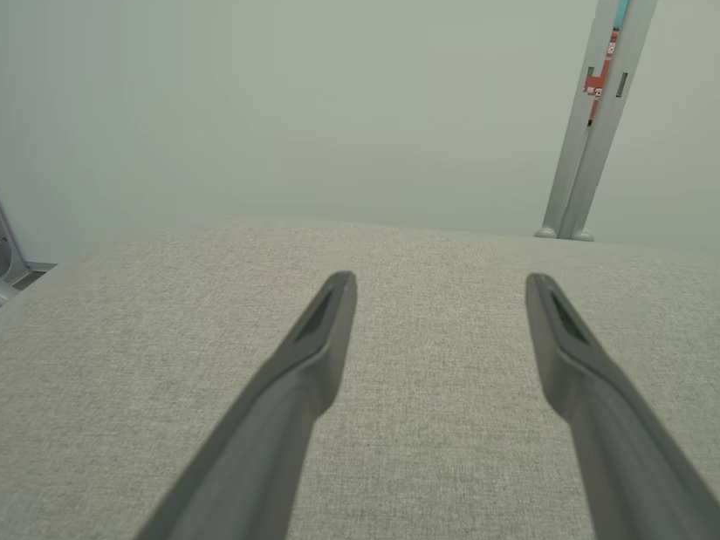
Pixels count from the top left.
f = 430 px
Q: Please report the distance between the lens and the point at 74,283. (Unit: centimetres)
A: 35.1
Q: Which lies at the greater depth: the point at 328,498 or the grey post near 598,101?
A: grey post near 598,101
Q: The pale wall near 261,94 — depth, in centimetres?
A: 66.2
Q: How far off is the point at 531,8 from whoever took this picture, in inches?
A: 21.2
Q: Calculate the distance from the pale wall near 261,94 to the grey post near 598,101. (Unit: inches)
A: 19.9
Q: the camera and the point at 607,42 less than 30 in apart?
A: Yes.
